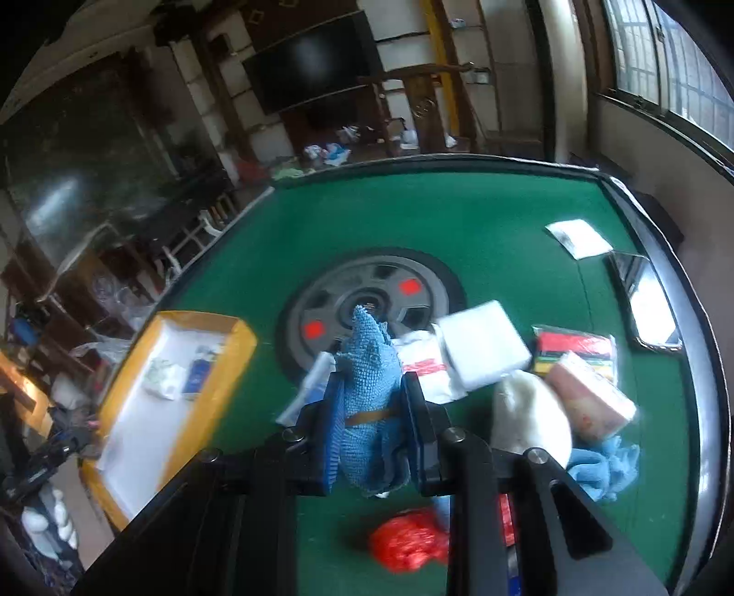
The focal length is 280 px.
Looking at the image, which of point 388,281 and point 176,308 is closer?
point 388,281

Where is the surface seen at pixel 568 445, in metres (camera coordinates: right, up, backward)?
(0.136, -0.092, -0.141)

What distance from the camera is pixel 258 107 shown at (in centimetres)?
206.9

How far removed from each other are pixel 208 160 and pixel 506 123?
3122mm

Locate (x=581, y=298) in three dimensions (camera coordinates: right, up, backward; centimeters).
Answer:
(24.7, 1.4, -26.0)

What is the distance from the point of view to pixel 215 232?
1.975m

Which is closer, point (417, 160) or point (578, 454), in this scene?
point (578, 454)

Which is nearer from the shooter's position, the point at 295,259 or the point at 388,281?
the point at 388,281

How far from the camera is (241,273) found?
1.539 ft

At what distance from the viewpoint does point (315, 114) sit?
205.0cm

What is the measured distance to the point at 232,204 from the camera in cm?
239.5

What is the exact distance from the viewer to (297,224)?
534 millimetres

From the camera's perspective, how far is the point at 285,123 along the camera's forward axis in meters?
2.176

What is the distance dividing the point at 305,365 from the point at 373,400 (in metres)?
0.205

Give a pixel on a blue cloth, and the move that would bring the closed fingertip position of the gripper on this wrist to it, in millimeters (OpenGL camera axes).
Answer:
(369, 394), offset (-1, 3, 18)

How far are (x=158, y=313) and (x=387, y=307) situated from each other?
1.278ft

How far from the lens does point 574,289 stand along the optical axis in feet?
0.885

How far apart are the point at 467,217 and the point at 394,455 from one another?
39.7 cm
